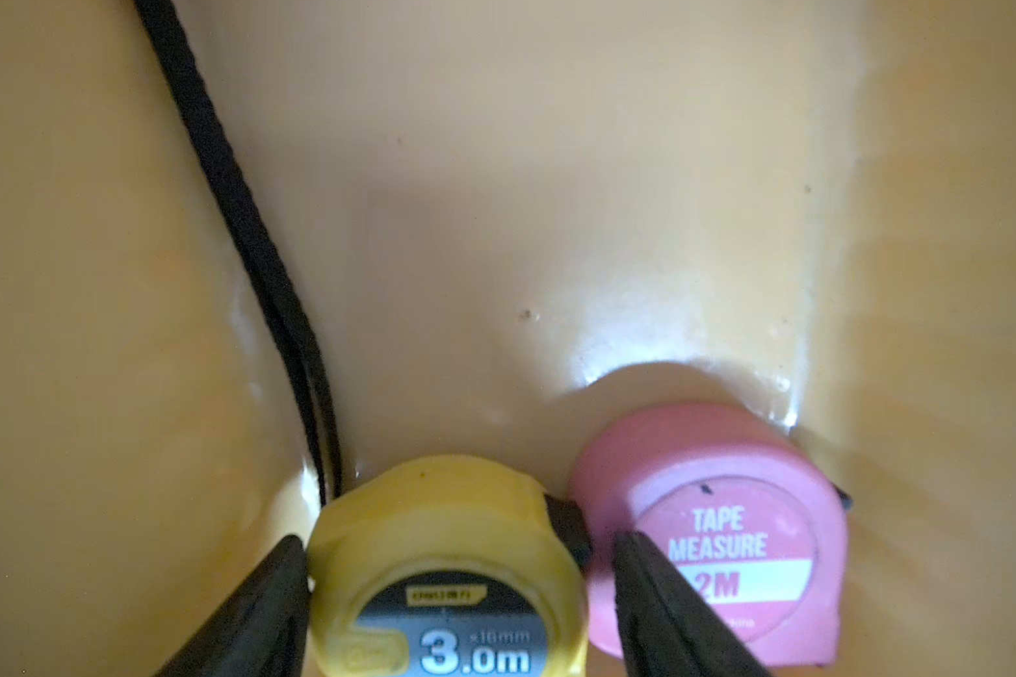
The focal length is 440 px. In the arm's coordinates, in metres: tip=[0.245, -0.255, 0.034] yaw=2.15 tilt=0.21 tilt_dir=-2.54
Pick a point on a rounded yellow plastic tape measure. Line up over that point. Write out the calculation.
Rounded yellow plastic tape measure: pixel (448, 592)
Where the gripper would land: (457, 563)
Error right in the image ≈ -0.002 m
Error up in the image ≈ 0.002 m
Image right, in the arm's axes = (cos(yaw), sin(yaw)) = (cos(2.15), sin(2.15)) = (-0.547, 0.837)
Image up, in the arm's axes = (-sin(yaw), cos(yaw)) = (-0.837, -0.547)
Move = error right × image right + error up × image up = -0.002 × (-0.547, 0.837) + 0.002 × (-0.837, -0.547) = (-0.001, -0.003) m
Target = tip + move = (0.245, -0.255) + (-0.001, -0.003) = (0.244, -0.258) m
Length of the move = √((-0.001)² + (-0.003)²) = 0.003 m
Lined up before moving (within 0.02 m)? 0.003 < 0.02, so yes
